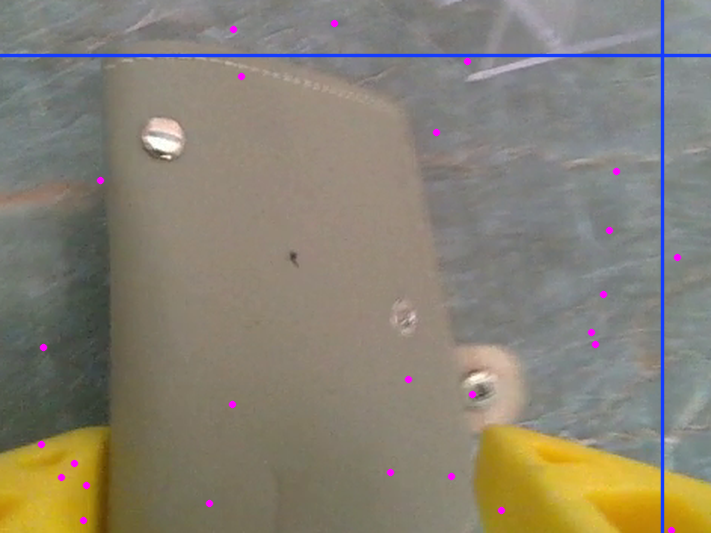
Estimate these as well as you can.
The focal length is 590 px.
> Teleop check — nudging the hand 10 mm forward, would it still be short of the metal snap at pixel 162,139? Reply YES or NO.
YES.
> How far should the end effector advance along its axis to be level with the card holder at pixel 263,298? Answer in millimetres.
21 mm.
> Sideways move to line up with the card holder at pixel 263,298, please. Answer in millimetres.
Left: 7 mm.
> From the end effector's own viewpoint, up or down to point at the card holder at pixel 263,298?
Up.
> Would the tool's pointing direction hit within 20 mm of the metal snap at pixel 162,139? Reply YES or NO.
NO.
